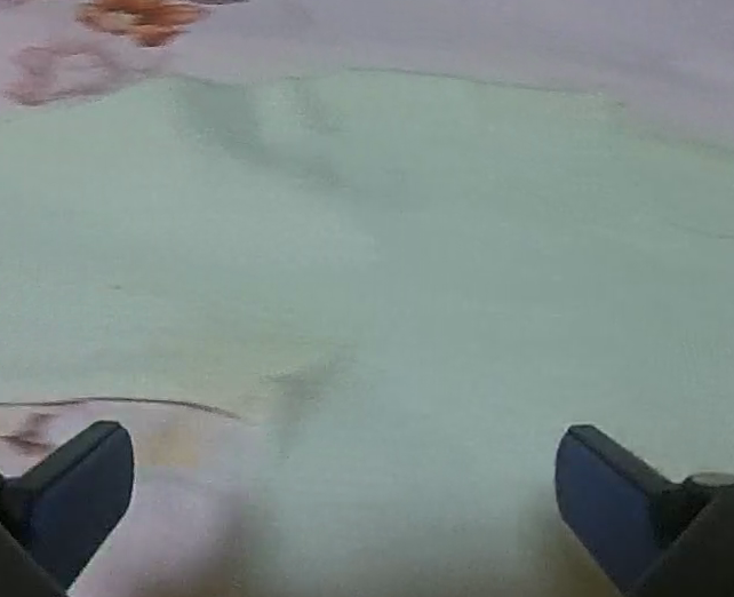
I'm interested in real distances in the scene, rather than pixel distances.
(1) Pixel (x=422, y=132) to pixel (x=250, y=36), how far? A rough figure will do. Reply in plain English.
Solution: That's roughly 0.09 metres.
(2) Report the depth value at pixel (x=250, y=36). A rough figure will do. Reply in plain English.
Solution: Around 0.34 metres.
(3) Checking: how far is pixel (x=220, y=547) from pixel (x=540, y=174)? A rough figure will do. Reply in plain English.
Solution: They're about 0.18 metres apart.
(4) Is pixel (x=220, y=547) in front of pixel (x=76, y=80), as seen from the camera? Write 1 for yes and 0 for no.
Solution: 1
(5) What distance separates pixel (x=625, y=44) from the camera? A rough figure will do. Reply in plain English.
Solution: Its depth is about 0.36 metres.
